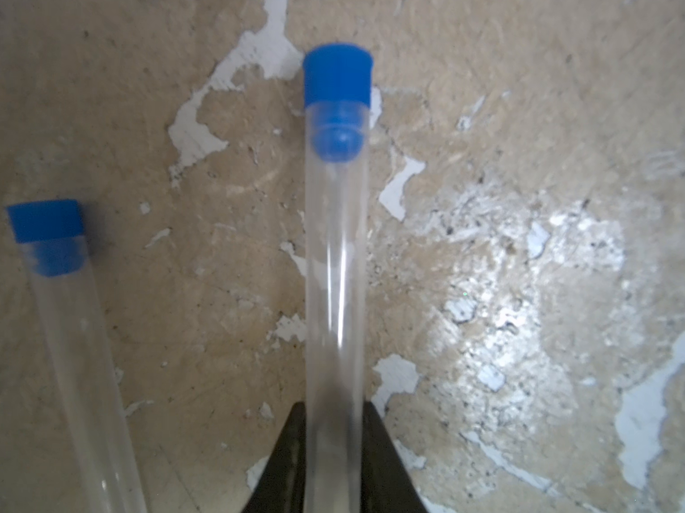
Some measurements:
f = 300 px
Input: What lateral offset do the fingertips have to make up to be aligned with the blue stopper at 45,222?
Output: Roughly 8.2cm to the left for the blue stopper at 45,222.
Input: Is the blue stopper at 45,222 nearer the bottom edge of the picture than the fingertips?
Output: No.
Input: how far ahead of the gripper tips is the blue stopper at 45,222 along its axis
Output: Approx. 1.8cm.
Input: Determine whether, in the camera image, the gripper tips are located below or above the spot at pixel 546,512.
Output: The gripper tips appear above the spot at pixel 546,512 in the camera image.
